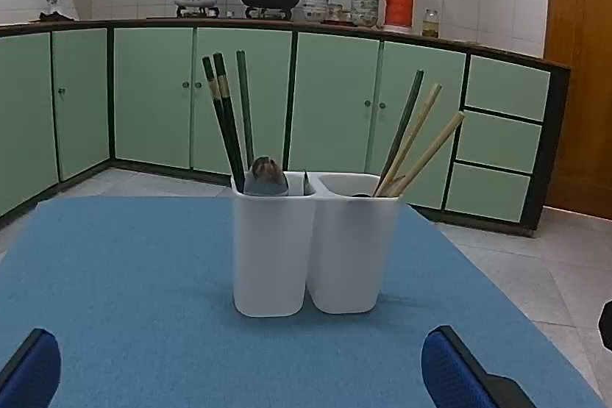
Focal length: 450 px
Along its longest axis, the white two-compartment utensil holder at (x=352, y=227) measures 13.6 centimeters.
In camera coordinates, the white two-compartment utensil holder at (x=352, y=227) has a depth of 38.3 centimeters.
